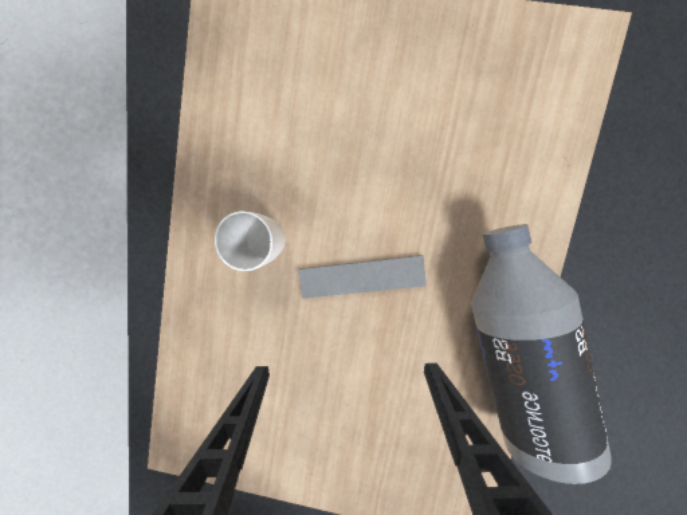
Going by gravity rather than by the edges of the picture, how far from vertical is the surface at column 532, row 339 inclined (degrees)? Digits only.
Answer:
68
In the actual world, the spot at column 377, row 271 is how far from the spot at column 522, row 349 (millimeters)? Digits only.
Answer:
119
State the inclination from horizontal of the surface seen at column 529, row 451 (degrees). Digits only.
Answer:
51
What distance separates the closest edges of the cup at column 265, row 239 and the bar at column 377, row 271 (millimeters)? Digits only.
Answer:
22
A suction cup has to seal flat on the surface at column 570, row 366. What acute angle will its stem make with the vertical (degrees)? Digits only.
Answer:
11
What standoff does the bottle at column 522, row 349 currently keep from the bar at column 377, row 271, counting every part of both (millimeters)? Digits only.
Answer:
37
